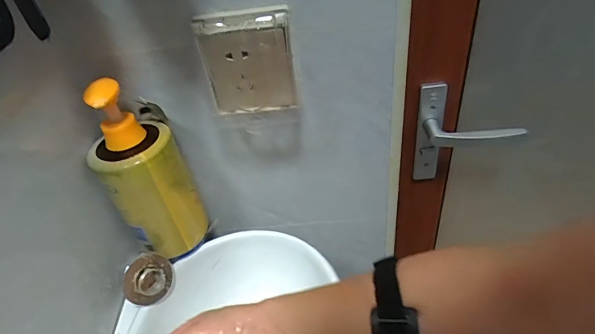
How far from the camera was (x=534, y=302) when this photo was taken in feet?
0.87

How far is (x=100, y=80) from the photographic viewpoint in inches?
15.58

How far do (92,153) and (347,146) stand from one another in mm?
299

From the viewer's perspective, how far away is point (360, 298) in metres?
0.32

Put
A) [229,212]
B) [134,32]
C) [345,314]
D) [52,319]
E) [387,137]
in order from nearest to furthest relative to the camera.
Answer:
1. [345,314]
2. [52,319]
3. [134,32]
4. [387,137]
5. [229,212]

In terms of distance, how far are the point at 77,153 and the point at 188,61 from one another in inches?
6.00

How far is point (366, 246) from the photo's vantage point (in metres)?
0.65

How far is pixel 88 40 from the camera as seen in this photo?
0.40 meters

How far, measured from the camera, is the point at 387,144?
1.655 ft

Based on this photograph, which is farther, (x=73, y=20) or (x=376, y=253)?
(x=376, y=253)

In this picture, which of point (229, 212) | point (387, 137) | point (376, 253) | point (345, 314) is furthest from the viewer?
point (376, 253)

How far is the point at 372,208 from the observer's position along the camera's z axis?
0.59 metres

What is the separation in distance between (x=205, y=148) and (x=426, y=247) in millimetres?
444

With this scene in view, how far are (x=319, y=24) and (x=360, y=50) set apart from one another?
0.05m

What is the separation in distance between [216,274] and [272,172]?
154 millimetres

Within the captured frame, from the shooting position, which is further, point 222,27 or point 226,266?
point 226,266

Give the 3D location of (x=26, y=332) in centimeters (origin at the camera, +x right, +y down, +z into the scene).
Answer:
(-22.6, 13.8, 32.6)

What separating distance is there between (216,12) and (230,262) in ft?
1.01

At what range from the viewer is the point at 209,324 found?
0.35m

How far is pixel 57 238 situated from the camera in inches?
14.59

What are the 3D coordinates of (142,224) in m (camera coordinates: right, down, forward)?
(-0.181, 0.067, 0.457)

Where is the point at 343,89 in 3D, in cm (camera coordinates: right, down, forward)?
(5.3, -9.0, 45.0)

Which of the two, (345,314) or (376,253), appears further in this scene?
(376,253)
